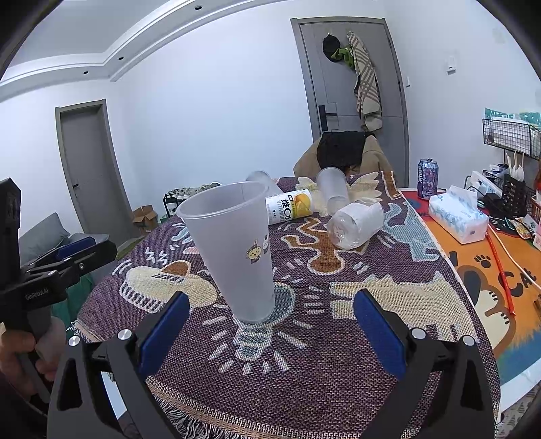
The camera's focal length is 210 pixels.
<question>closer one? the spot at column 403, row 93 / the spot at column 202, row 384
Reply in plain English.</question>
<answer>The spot at column 202, row 384, by the look of it.</answer>
<question>Now find how far the spot at column 265, row 401 is from the spot at column 403, row 93. Reply in plain English.</question>
<answer>Around 211.4 centimetres, point to point.</answer>
<question>From this vantage point, how far off is the spot at column 359, row 151? Reply in plain English.</question>
<answer>The camera is 93.2 centimetres from the spot at column 359, row 151.</answer>
<question>Where along the depth axis is the spot at column 234, row 106, counting from the camera? Reply in plain English.</question>
<answer>The spot at column 234, row 106 sits about 169.1 centimetres away.</answer>
